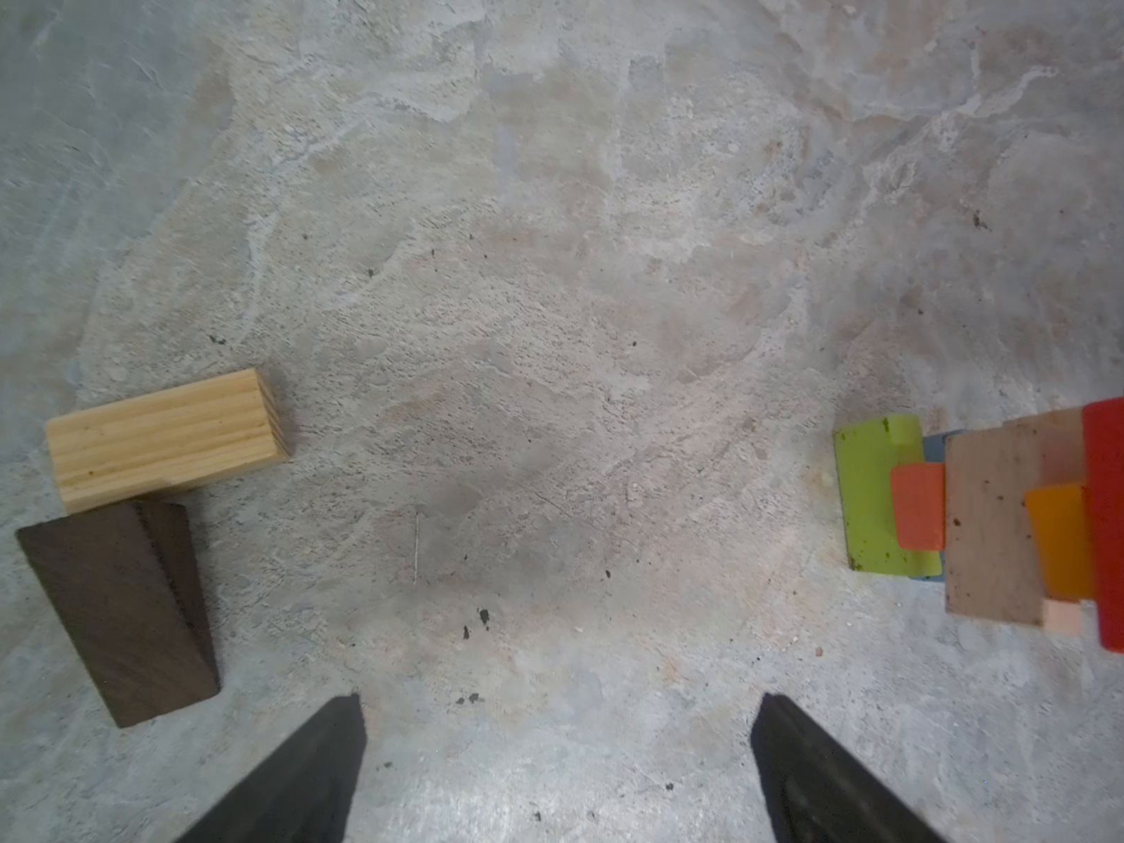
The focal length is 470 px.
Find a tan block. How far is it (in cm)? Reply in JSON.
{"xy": [165, 438], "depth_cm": 15.0}
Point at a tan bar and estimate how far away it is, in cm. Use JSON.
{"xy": [990, 525], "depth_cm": 15.3}
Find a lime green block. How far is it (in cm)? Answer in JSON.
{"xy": [870, 503], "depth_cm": 19.8}
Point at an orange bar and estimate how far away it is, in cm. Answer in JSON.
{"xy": [1059, 539], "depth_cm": 13.1}
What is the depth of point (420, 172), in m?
0.196
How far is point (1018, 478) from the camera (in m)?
0.148
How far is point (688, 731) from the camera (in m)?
0.185
